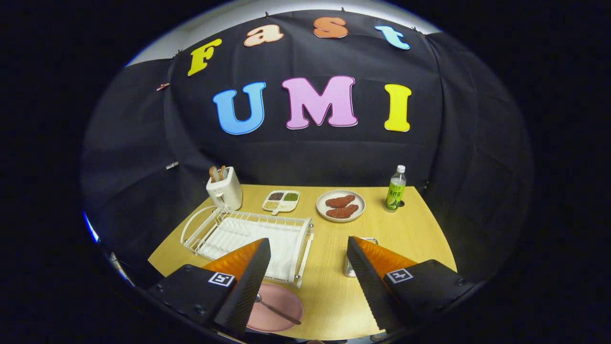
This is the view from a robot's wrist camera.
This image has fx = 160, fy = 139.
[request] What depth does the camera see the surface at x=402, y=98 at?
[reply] I'd estimate 604 mm.
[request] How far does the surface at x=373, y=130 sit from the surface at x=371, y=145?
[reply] Around 94 mm, point to point.
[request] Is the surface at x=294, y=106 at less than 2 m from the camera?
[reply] yes
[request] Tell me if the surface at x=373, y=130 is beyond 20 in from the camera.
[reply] yes
